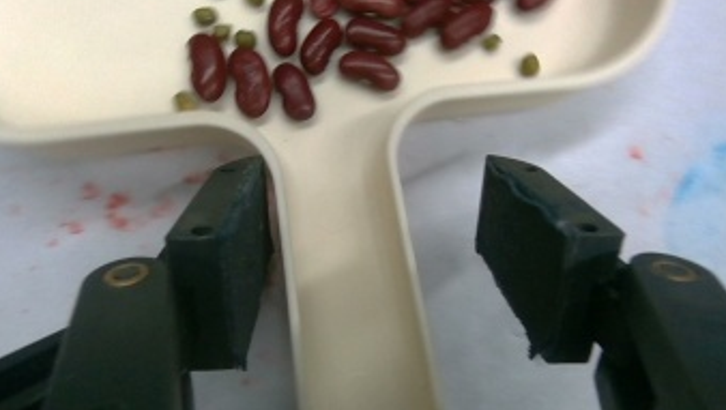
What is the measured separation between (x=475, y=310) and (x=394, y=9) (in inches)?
3.10

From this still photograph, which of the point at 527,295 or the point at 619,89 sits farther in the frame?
the point at 619,89

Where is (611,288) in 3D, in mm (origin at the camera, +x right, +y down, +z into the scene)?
(39, 13, 74)

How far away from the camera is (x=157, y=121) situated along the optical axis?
10.1 centimetres

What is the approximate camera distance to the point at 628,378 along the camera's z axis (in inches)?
2.66

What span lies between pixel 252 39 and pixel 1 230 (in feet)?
0.245

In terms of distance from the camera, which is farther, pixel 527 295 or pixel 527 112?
pixel 527 112

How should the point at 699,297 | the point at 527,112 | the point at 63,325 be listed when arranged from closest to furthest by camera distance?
the point at 699,297 → the point at 63,325 → the point at 527,112

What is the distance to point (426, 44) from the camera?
125 millimetres

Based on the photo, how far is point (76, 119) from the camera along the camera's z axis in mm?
112

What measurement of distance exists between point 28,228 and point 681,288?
5.08 inches

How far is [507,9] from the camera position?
0.130m

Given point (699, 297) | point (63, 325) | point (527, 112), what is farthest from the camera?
point (527, 112)

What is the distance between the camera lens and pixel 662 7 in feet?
0.395

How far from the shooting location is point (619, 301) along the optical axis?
0.072 metres

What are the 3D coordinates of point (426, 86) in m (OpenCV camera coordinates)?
(0.016, -0.030, 0.123)

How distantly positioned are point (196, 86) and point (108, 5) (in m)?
0.033

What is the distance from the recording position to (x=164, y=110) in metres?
0.114

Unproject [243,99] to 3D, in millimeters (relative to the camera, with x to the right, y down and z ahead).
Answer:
(-29, -26, 114)

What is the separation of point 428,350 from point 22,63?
121mm

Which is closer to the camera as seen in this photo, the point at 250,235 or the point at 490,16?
the point at 250,235

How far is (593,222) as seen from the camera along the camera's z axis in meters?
0.075

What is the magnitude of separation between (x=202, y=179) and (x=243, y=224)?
0.132 ft
